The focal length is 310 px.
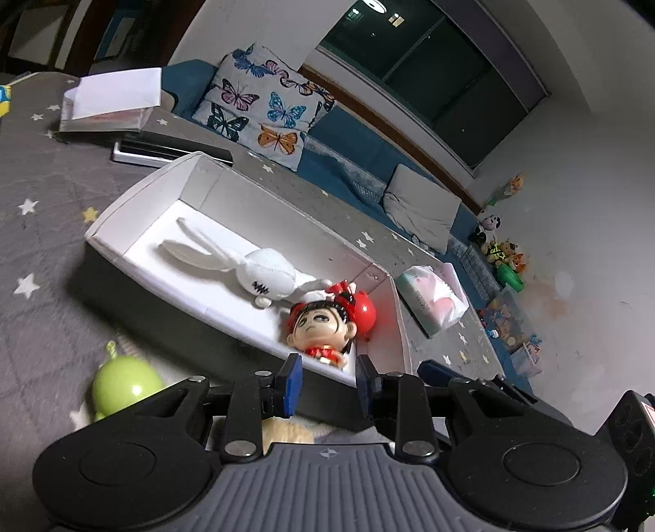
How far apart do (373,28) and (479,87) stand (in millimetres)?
1149

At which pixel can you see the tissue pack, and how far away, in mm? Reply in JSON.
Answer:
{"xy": [434, 298], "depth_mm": 482}

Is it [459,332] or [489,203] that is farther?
[489,203]

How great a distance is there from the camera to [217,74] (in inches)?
47.62

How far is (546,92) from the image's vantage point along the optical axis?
82.55 inches

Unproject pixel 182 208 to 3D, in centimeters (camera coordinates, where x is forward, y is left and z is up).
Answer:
(31.5, 17.1, 9.2)

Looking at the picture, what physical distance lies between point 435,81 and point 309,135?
150.0 centimetres

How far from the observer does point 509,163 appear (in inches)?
95.10

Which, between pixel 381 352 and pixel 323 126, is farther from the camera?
pixel 323 126

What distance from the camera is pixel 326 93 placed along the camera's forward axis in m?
1.46

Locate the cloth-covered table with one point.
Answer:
[45, 262]

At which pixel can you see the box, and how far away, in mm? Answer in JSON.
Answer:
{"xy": [135, 196], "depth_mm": 194}

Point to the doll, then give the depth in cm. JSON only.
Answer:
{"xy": [317, 323], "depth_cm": 26.4}

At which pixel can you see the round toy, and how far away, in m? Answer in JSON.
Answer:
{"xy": [123, 385], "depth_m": 0.133}

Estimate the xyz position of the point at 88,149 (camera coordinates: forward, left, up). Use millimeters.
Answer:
(266, 308, 177)

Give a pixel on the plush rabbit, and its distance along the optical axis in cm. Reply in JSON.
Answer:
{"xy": [262, 267], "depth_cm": 27.4}

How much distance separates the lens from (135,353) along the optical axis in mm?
191

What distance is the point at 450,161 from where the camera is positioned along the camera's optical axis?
101.81 inches

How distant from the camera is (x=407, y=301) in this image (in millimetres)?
510

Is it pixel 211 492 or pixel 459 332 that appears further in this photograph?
pixel 459 332

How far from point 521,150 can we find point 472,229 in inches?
41.51

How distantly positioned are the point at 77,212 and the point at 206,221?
153 millimetres

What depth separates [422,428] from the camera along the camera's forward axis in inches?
2.71
